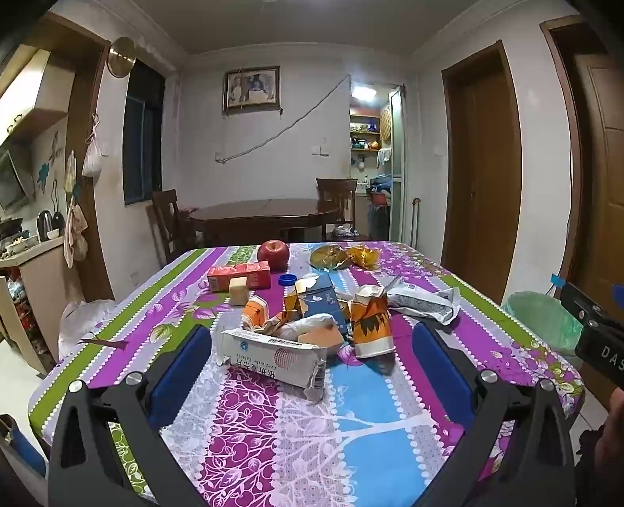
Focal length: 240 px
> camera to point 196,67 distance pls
Roughly 193.1 centimeters from the viewpoint.
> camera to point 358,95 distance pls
Roughly 295.7 centimeters from the viewpoint.
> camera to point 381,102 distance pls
Roughly 319.0 centimeters from the viewpoint.
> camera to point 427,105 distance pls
Roughly 214.0 centimeters from the viewpoint.
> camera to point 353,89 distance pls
Roughly 263.5 centimeters from the viewpoint.
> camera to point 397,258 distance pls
Roughly 67.9 centimeters from the viewpoint.
